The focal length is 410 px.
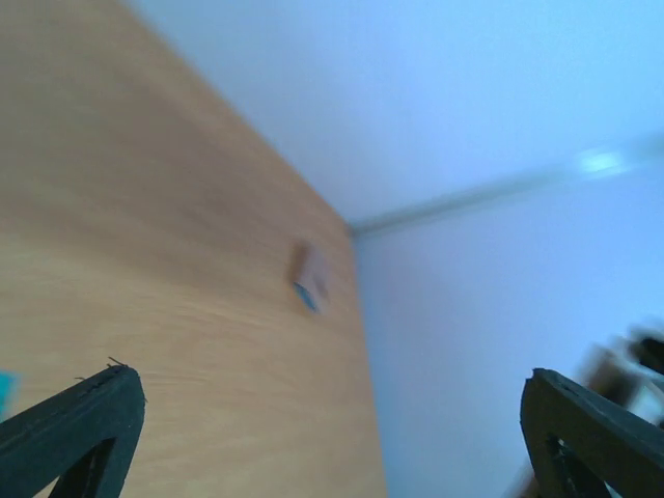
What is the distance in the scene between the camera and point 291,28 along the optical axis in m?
0.491

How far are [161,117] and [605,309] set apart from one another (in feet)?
2.687

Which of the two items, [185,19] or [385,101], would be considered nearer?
[185,19]

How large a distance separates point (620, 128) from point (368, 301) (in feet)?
1.969

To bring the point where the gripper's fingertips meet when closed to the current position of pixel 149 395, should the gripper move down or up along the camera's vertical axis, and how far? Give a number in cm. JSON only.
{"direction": "down", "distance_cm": 8.5}

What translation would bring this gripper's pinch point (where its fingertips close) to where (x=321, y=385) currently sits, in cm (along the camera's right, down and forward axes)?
(-1.2, 17.6, 51.5)

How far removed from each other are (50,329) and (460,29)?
0.545 metres

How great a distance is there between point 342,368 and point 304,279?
196mm

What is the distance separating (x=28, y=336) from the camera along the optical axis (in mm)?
248

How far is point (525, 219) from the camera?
87.1cm

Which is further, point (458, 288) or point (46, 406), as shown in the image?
point (458, 288)

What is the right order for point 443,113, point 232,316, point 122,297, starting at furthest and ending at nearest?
point 443,113
point 232,316
point 122,297

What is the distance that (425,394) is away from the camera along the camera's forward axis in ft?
2.740

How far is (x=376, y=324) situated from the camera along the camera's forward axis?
92.2 centimetres

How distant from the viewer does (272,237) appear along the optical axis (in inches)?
22.99

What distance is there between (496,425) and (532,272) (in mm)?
313

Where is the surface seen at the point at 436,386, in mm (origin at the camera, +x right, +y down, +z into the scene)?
(221, 289, 833)

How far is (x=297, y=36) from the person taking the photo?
0.502 m

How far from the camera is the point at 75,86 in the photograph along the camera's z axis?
32.6 centimetres

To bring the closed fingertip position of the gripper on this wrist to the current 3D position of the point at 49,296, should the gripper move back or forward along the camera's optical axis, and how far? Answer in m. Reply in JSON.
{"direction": "forward", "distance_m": 0.171}

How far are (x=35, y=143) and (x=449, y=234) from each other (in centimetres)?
80.5

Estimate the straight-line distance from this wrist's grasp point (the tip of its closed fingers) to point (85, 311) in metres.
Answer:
0.259

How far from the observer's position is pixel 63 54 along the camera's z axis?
1.064ft

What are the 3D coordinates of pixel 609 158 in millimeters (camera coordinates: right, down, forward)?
(573, -179, 820)

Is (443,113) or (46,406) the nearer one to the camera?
(46,406)

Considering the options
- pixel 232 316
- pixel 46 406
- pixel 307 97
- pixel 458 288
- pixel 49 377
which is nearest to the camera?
pixel 46 406

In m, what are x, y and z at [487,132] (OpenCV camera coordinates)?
(0.281, -0.202, 0.717)
